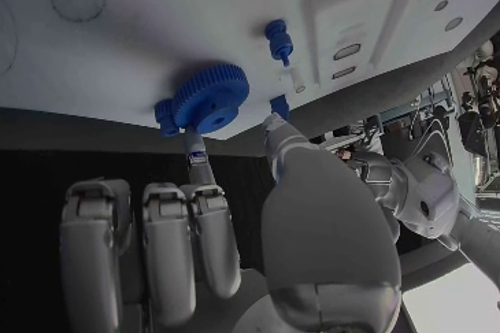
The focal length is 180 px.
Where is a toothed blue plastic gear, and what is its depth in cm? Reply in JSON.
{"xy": [210, 100], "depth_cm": 12.3}
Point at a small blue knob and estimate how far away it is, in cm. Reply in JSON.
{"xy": [281, 43], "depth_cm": 9.2}
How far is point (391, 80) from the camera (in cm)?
23.3
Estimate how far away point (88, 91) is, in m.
0.088
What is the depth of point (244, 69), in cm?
13.1
